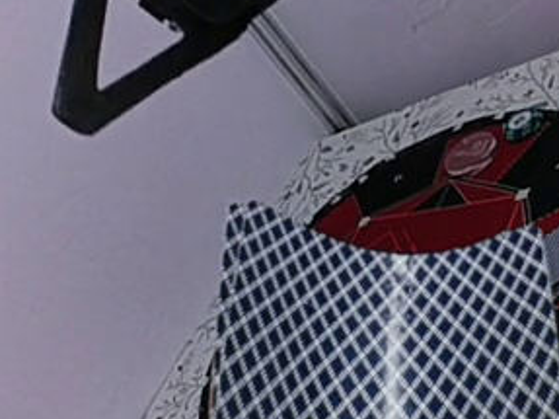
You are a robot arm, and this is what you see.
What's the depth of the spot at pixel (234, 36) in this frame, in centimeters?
23.2cm
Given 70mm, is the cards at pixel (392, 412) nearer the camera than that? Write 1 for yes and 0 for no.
0
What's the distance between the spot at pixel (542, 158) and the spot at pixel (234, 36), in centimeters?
43.0cm
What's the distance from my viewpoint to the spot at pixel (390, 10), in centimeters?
85.2cm
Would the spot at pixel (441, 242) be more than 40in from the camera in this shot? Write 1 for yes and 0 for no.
0
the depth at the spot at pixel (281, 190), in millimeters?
953mm
